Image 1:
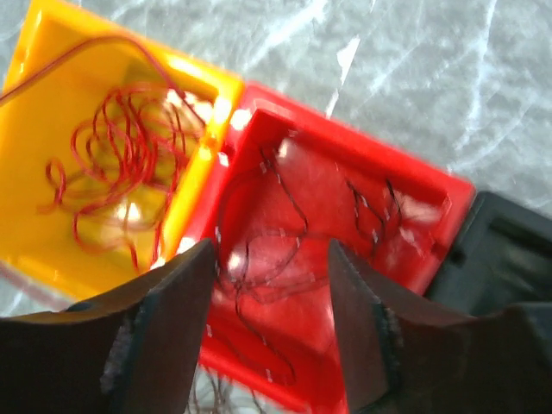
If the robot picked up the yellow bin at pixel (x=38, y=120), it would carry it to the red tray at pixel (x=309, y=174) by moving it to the right in the frame.
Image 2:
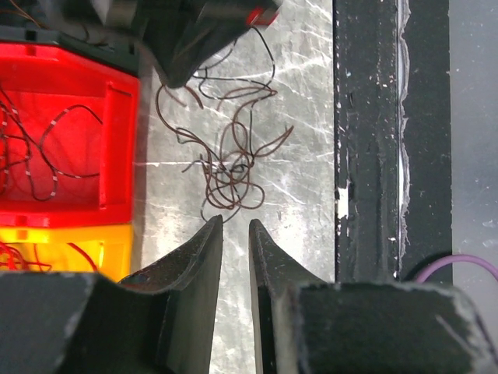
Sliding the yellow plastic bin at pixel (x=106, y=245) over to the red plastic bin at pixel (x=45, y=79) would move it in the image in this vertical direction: up.
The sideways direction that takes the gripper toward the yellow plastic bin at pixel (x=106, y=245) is left.
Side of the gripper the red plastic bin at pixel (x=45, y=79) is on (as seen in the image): left
